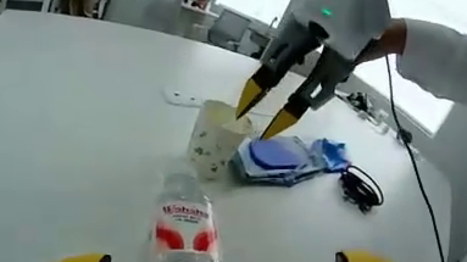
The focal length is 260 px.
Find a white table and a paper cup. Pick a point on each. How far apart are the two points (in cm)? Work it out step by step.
White table: pixel (21, 123), depth ≈ 24.4 cm
Paper cup: pixel (216, 137), depth ≈ 28.4 cm
Difference across the image ≈ 24.2 cm
Depth difference = 28.4 − 24.4 = 4.0 cm
Total distance = √(difference across the image² + depth difference²) = √(24.2² + 4.0²) = 24.5 cm
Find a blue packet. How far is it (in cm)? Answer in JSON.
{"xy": [279, 156], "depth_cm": 42.7}
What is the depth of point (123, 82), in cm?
44.6
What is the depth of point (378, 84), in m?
2.244
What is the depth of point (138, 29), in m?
0.840
